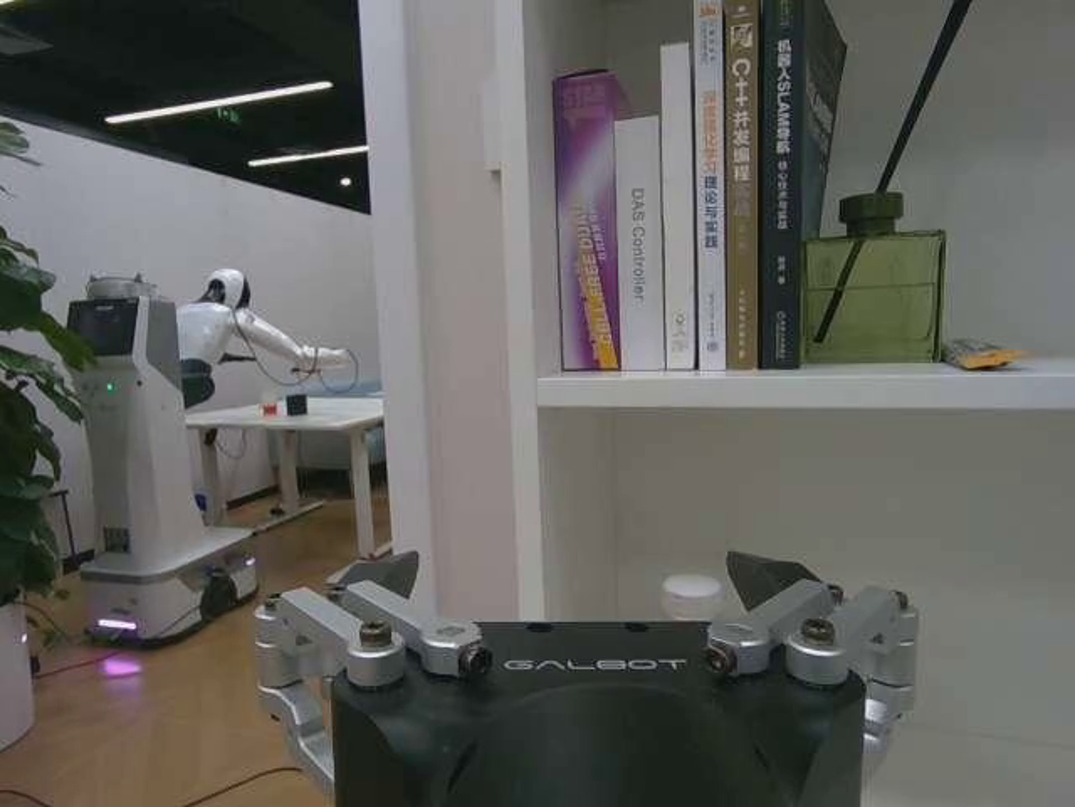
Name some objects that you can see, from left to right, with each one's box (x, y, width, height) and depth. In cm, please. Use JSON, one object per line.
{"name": "white mobile robot", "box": [67, 269, 284, 375], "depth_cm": 236.9}
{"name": "small black box", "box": [286, 393, 21, 22], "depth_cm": 324.1}
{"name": "purple book", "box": [554, 71, 71, 299], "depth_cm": 44.9}
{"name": "white book", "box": [615, 116, 50, 254], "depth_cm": 44.1}
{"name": "white book", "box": [660, 42, 37, 328], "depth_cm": 42.3}
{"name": "white book", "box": [694, 0, 33, 370], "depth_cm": 43.5}
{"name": "brown book", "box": [726, 0, 35, 370], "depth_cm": 40.7}
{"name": "black book", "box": [759, 0, 88, 368], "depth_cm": 40.5}
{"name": "green glass bottle", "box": [801, 192, 145, 171], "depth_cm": 45.6}
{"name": "small yellow packet", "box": [942, 340, 86, 30], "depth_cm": 40.2}

